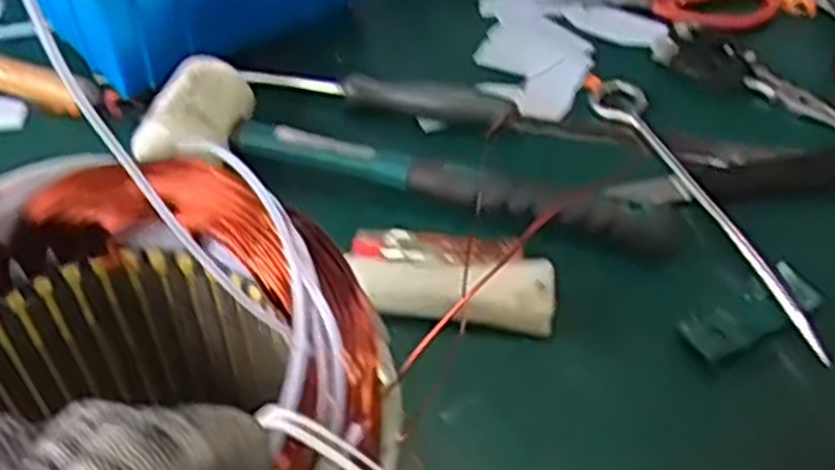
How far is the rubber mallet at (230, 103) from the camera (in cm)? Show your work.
Edges: (146, 110), (680, 216)
Actual size across the line of sight ~ 29.7 cm
Apparent size = sqrt((680 - 146)**2 + (216 - 110)**2) = 544 px
Focal length ~ 900 px
Depth = focal length * actual size / apparent size = 900 * 29.7 / 544 = 49.1 cm
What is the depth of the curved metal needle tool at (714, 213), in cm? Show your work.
Edges: (583, 82), (828, 355)
Actual size across the line of sight ~ 19.9 cm
Apparent size = sqrt((828 - 583)**2 + (355 - 82)**2) = 367 px
Depth = focal length * actual size / apparent size = 900 * 19.9 / 367 = 48.8 cm
